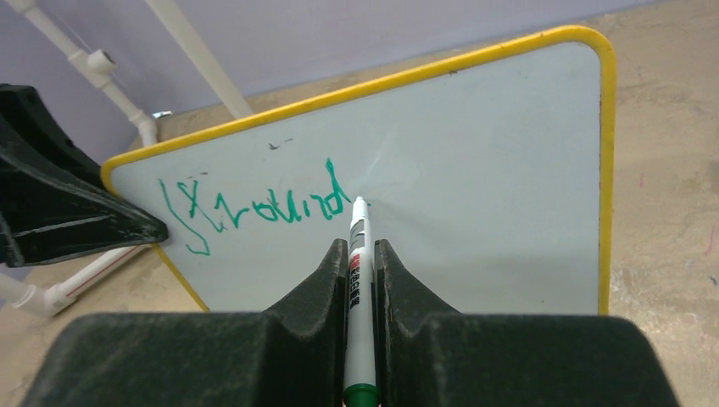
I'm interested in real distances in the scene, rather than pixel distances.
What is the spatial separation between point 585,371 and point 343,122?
0.571ft

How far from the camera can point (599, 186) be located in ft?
0.589

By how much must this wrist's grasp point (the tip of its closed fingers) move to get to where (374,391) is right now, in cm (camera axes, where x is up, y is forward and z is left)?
(-1.5, -6.6, -0.4)

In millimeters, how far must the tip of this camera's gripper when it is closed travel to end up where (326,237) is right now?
95

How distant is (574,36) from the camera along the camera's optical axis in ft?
0.496

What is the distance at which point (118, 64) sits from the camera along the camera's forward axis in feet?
2.520

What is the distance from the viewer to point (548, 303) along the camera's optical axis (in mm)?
225

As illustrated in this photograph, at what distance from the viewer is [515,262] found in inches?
8.48

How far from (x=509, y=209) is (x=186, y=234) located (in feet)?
0.701

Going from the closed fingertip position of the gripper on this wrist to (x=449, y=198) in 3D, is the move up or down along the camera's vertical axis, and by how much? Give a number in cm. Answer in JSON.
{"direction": "up", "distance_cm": 3.2}

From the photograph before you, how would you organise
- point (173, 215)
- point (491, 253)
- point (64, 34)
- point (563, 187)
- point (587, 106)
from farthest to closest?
1. point (64, 34)
2. point (173, 215)
3. point (491, 253)
4. point (563, 187)
5. point (587, 106)

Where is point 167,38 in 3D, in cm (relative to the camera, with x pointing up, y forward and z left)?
(32.7, 70.0, 38.2)

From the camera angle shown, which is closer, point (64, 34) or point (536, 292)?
point (536, 292)

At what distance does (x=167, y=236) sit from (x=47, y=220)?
0.219ft

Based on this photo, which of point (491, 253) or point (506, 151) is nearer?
point (506, 151)

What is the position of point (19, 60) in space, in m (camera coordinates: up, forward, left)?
(0.260, 0.639, 0.607)

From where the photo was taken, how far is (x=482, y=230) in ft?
0.686

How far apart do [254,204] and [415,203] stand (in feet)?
0.334

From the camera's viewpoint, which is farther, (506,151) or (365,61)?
(365,61)

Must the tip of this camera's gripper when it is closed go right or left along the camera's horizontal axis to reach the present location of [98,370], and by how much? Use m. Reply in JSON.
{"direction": "left", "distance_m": 0.021}

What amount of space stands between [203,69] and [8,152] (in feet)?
0.950

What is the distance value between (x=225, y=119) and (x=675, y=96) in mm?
677

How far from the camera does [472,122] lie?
0.178 metres

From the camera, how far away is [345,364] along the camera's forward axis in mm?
89

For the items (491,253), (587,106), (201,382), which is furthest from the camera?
(491,253)

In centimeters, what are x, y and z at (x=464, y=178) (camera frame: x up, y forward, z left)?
(1.6, 19.5, -5.2)

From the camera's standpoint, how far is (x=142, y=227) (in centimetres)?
24.7
